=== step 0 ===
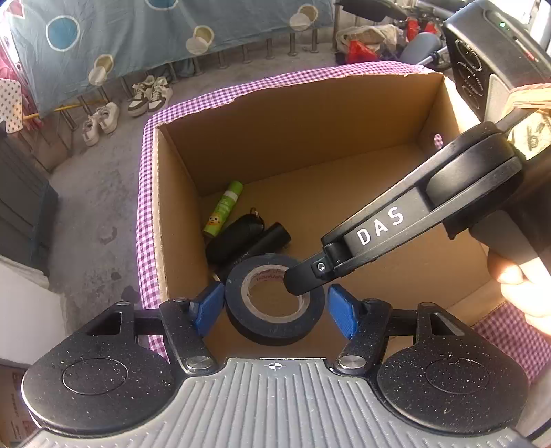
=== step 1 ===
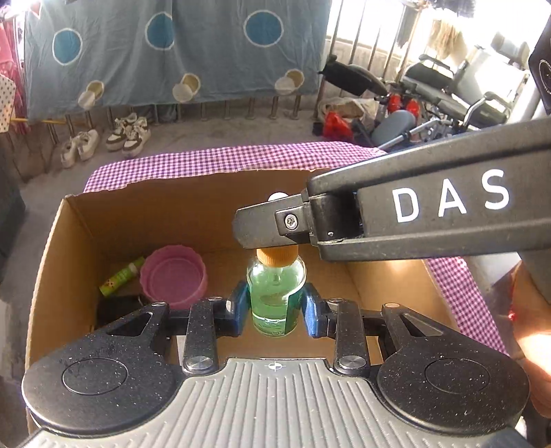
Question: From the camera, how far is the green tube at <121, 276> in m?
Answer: approx. 0.227 m

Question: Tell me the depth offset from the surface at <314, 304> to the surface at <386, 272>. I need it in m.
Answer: approx. 0.107 m

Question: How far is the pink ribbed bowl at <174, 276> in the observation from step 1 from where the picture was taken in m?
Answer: approx. 0.236 m

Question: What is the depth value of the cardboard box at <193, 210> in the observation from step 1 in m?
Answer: approx. 0.231 m

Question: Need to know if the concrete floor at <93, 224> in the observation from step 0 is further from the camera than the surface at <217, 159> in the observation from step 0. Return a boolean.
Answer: true

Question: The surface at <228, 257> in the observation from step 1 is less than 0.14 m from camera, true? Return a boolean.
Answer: false

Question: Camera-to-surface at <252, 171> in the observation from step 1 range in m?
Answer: approx. 0.218 m

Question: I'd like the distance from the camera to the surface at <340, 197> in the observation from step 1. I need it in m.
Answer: approx. 0.066 m

